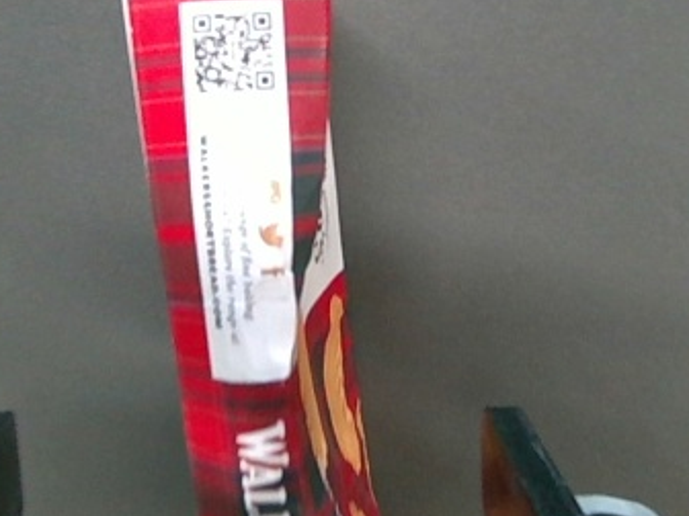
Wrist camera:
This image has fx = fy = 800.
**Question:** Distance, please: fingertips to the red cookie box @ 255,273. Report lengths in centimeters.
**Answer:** 3.3

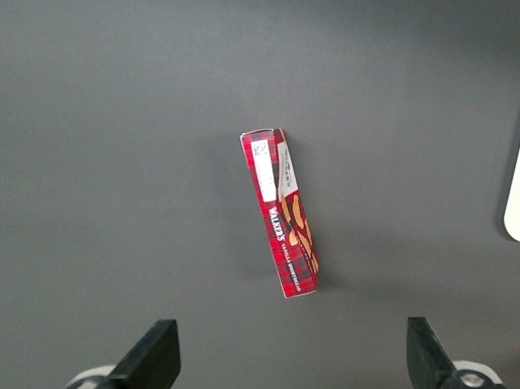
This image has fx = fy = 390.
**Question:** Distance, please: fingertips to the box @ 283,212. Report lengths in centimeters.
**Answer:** 33.9

